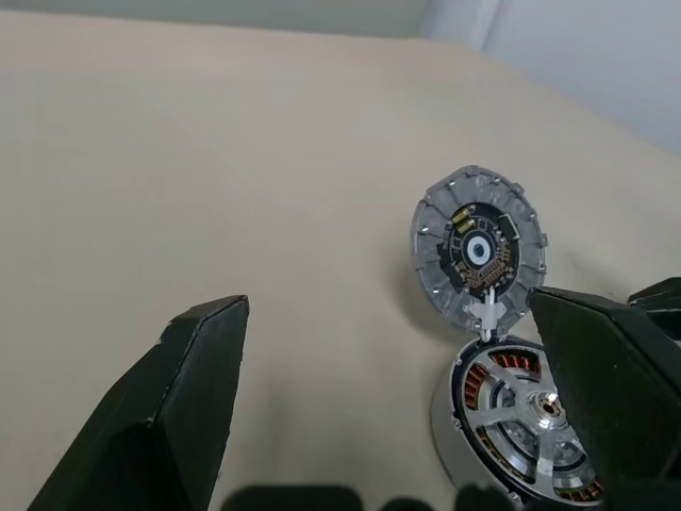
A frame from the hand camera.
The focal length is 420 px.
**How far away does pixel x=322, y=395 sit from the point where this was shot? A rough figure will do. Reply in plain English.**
It's about 0.19 m away.

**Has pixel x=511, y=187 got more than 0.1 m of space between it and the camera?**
yes

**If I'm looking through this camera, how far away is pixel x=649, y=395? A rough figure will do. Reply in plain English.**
About 0.06 m from the camera.

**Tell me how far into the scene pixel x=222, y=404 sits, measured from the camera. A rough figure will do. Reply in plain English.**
I'd say 0.08 m.

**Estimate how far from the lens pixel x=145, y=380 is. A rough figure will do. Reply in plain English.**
Roughly 0.06 m.

